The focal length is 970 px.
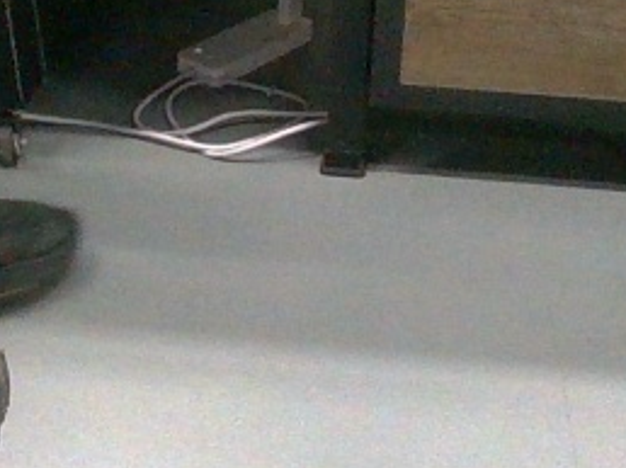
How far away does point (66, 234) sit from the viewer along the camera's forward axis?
2.978ft

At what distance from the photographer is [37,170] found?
1052mm

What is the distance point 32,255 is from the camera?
0.889 metres

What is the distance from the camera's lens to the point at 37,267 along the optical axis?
0.883 m

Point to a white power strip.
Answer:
[246, 44]

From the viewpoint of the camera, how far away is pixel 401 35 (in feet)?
3.046

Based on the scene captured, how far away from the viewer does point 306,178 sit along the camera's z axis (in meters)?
1.043
